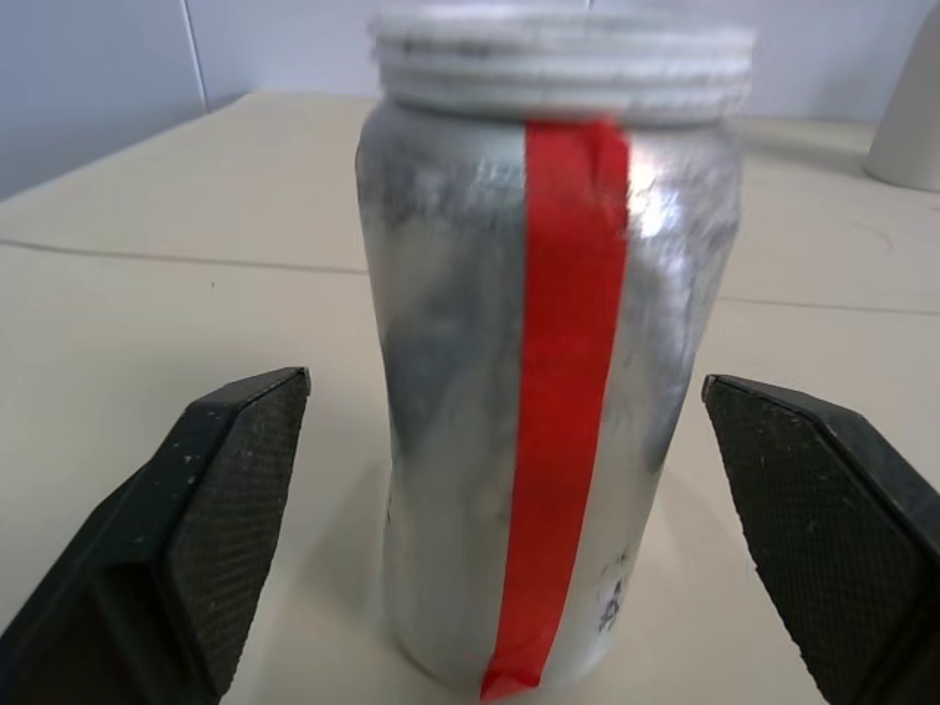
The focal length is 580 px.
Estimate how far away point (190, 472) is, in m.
0.06
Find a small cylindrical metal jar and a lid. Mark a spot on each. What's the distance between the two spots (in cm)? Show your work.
Small cylindrical metal jar: at (530, 451), depth ≈ 7.0 cm
Lid: at (478, 59), depth ≈ 5.8 cm
Difference in the image plane ≈ 4.2 cm
Depth difference = 7.0 − 5.8 = 1.2 cm
Straight-line distance = √(difference in the image plane² + depth difference²) = √(4.2² + 1.2²) = 4.4 cm
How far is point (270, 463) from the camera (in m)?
0.08
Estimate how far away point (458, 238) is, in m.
0.06
